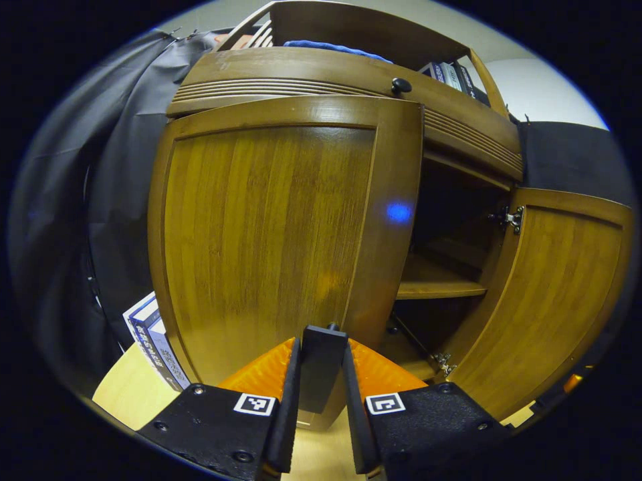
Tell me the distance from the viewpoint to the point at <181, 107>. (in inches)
roughly 6.5in
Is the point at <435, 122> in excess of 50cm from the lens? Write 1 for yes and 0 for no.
0
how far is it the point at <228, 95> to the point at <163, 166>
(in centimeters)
roughly 11.6cm
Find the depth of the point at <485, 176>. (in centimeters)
roughly 24.5cm
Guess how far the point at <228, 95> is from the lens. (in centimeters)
roughly 17.3cm
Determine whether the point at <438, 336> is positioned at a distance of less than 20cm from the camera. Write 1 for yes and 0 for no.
0
